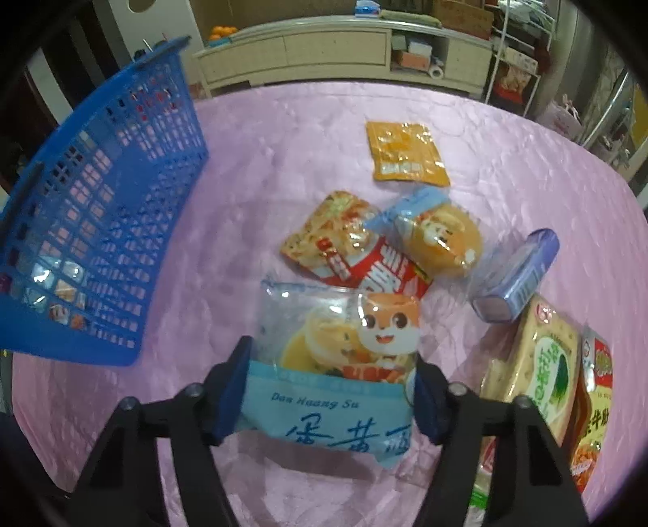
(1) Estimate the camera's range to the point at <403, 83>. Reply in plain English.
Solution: In this image, the depth of the point at <403, 83> is roughly 102.5 cm.
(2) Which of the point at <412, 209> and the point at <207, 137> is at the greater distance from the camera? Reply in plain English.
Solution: Of the two, the point at <412, 209> and the point at <207, 137>, the farther is the point at <207, 137>.
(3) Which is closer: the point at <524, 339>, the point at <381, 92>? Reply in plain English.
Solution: Comparing the point at <524, 339> with the point at <381, 92>, the nearer to the camera is the point at <524, 339>.
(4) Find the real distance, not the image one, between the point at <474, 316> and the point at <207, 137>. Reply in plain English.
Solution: Straight-line distance, the point at <474, 316> to the point at <207, 137>: 29.1 cm.
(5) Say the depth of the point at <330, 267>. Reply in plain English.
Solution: The distance from the camera to the point at <330, 267> is 13.3 cm.
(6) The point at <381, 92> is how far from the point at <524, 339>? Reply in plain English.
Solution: The estimated distance from the point at <381, 92> to the point at <524, 339> is 28.6 cm.
